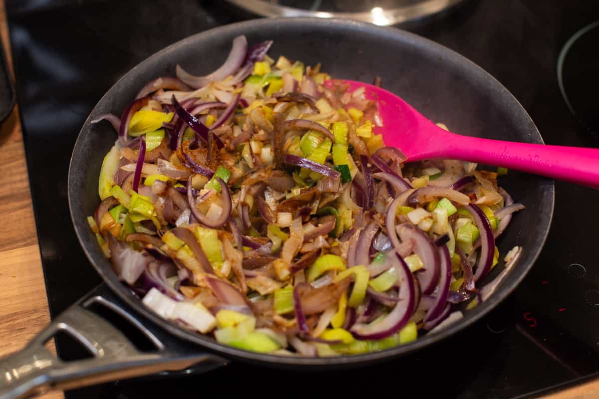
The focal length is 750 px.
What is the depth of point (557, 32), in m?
0.677
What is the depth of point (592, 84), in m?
0.627
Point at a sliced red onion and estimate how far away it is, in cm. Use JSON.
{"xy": [398, 309], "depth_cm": 43.3}
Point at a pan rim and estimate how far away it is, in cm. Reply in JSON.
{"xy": [344, 358], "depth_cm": 38.6}
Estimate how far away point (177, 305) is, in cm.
42.3
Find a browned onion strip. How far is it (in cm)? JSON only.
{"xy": [307, 126], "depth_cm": 50.0}
